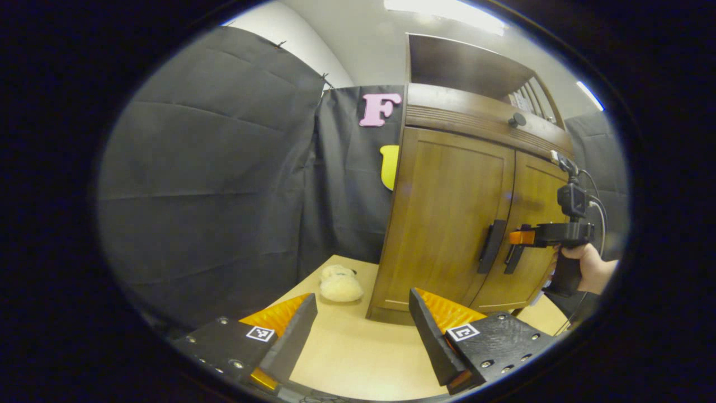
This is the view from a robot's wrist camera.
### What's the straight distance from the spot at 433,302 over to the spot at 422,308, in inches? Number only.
0.4

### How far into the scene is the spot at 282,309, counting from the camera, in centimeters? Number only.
9.3

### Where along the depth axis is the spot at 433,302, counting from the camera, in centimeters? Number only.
9.7

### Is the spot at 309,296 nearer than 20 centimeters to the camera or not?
yes

